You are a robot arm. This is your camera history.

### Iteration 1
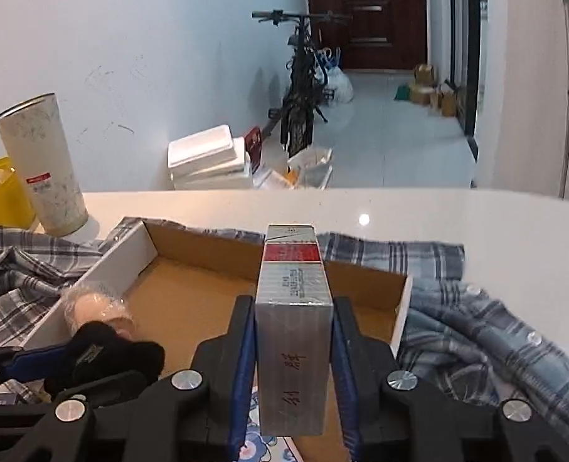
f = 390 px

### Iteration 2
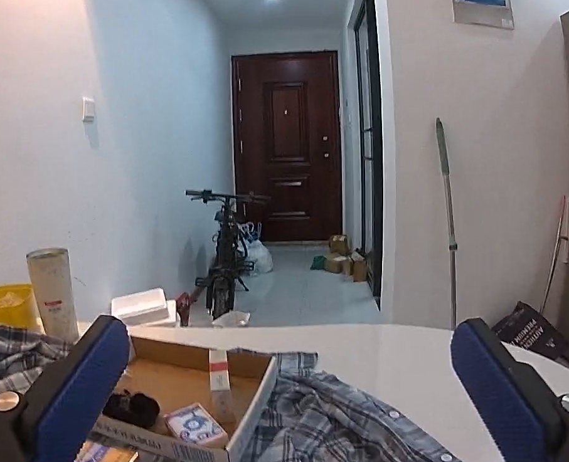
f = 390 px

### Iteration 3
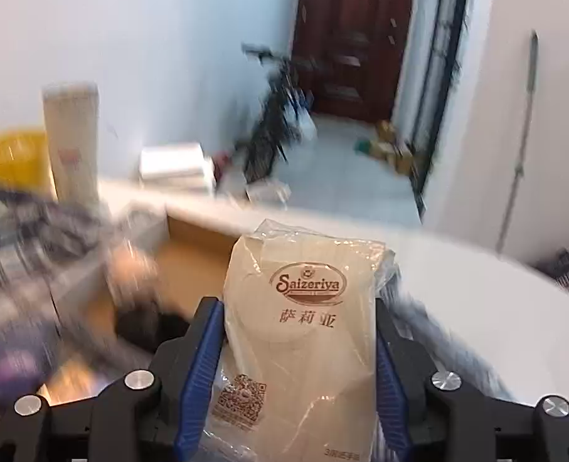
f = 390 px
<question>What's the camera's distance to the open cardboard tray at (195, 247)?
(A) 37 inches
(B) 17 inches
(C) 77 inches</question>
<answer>(B)</answer>
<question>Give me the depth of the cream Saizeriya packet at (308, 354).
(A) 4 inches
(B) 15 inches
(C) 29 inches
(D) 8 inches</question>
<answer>(A)</answer>
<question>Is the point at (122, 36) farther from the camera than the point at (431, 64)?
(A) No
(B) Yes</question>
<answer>(A)</answer>
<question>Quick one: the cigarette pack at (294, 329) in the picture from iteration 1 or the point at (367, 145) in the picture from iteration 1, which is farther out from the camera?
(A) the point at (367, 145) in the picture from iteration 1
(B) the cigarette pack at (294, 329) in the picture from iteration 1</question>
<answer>(A)</answer>
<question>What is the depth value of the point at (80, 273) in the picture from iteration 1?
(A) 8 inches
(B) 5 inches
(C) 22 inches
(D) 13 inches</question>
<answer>(D)</answer>
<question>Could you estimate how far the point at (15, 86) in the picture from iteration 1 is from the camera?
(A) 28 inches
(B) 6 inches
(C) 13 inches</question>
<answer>(A)</answer>
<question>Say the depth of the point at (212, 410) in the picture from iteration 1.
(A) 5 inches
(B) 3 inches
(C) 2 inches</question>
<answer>(B)</answer>
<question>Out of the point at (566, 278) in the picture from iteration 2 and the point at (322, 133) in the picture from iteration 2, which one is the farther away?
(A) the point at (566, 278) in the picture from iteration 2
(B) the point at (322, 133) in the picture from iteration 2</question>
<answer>(B)</answer>
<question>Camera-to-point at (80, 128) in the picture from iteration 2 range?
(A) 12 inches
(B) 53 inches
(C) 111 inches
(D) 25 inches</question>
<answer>(B)</answer>
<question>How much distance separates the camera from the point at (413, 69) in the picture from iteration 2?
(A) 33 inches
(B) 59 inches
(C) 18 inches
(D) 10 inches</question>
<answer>(B)</answer>
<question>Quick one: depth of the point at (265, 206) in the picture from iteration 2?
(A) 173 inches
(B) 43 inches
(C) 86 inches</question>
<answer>(A)</answer>
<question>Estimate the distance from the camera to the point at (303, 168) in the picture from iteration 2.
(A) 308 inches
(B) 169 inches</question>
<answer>(B)</answer>
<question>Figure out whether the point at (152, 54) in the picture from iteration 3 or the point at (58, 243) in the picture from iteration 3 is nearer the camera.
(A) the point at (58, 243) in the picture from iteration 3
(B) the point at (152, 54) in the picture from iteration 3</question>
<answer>(A)</answer>
